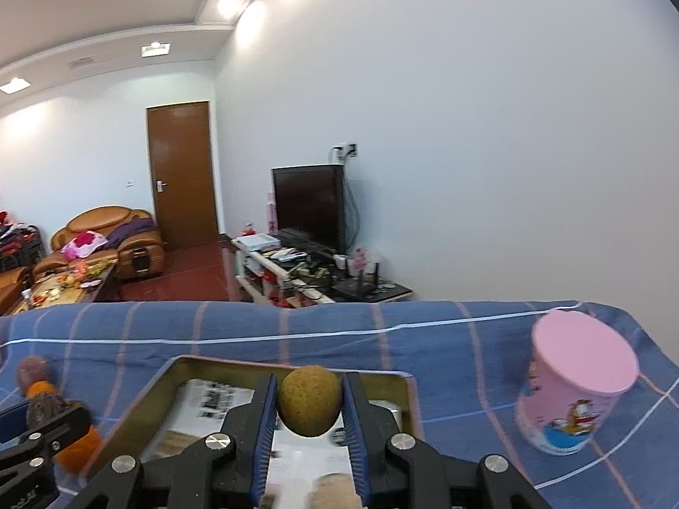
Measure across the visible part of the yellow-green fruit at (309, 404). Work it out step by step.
Actual span ≈ 2.7 cm
Edges: (309, 365), (309, 437)
Span in pixels = 437 - 365 = 72 px
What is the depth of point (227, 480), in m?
0.066
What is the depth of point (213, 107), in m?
3.722
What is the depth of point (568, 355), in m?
0.166
